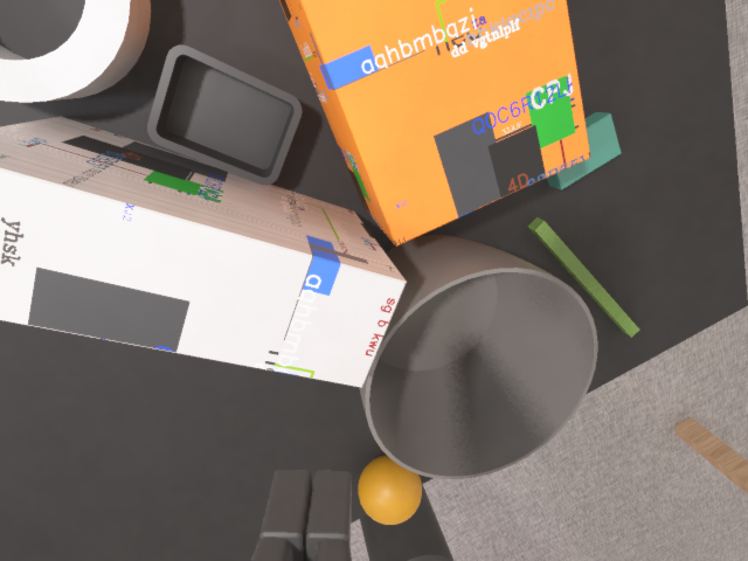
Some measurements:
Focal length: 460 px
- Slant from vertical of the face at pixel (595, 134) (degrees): 90
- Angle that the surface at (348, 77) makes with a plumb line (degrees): 90
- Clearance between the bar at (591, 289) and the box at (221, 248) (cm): 14.4
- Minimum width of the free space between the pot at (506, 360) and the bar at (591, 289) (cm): 3.8
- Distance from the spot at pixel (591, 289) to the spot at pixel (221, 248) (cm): 32.8
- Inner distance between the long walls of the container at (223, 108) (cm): 4.6
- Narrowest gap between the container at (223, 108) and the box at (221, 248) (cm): 0.4
